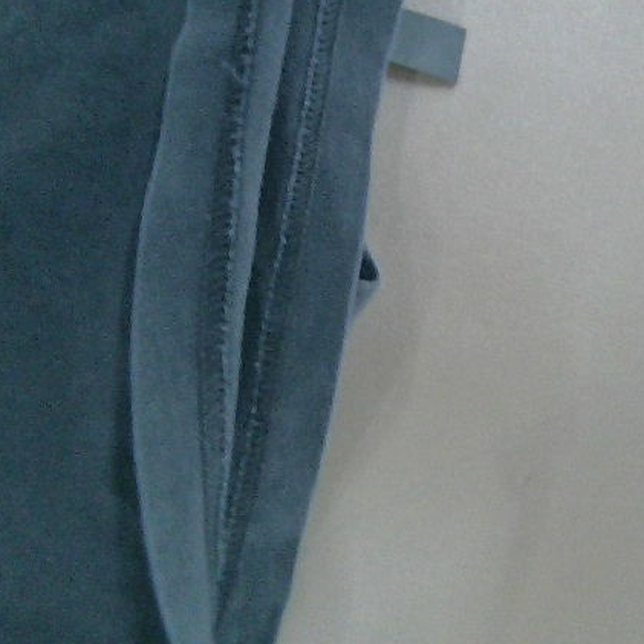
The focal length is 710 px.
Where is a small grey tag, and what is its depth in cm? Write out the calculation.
Position in the image: (427, 43)
Edge pixels: (420, 71), (437, 20)
Size in pixels = √((437 − 420)² + (71 − 20)²) = 54 px
Real size ≈ 1.5 cm
Distance from the camera = focal length × real size / size in pixels = 710 × 1.5 / 54 = 19.7 cm
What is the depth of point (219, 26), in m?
0.176
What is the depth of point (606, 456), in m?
0.205
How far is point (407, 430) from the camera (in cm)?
19.5
